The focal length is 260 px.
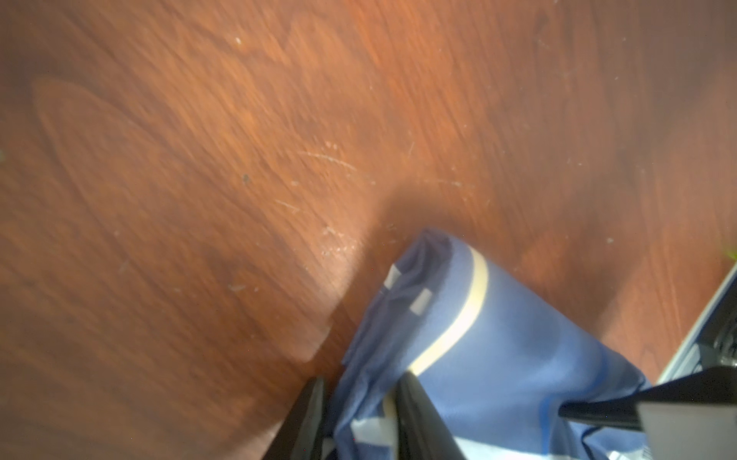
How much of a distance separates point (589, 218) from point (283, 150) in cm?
16.7

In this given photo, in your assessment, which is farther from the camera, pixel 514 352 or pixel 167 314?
pixel 514 352

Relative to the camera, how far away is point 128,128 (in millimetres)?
68

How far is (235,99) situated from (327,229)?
1.81 inches

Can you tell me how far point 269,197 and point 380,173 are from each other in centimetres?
4.0

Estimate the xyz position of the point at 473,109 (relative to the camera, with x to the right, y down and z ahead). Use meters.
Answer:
(0.045, -0.047, 0.107)

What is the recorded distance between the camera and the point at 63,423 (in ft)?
0.234

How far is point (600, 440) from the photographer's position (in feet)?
0.467

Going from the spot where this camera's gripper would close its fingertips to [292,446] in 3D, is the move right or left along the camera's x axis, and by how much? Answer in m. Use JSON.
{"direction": "left", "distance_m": 0.017}

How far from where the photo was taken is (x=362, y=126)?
3.57 inches

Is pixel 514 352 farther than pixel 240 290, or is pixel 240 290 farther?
pixel 514 352

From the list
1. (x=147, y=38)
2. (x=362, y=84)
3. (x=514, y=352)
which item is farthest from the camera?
(x=514, y=352)

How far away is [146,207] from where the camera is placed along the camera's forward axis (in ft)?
0.235

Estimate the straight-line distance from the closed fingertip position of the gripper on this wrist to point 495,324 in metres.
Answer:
0.056

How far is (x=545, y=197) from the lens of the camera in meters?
0.130

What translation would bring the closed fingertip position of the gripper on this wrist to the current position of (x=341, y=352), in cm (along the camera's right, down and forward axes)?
(-0.9, -0.6, 0.4)

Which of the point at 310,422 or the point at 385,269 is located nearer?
the point at 310,422

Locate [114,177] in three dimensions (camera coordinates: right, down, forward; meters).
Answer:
(-0.067, -0.013, 0.068)

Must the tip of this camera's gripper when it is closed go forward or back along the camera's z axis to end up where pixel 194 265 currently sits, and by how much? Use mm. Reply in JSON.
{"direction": "back", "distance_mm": 18}

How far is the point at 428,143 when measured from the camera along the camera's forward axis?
10.1cm

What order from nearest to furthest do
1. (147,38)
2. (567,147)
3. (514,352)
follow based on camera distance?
1. (147,38)
2. (514,352)
3. (567,147)

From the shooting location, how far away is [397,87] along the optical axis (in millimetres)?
94

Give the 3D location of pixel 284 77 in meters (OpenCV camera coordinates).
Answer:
(-0.025, -0.045, 0.080)

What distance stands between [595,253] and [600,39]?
0.351 feet

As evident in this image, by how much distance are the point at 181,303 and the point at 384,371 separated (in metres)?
0.066

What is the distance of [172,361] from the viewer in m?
0.079

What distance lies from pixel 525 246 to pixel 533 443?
0.089 metres
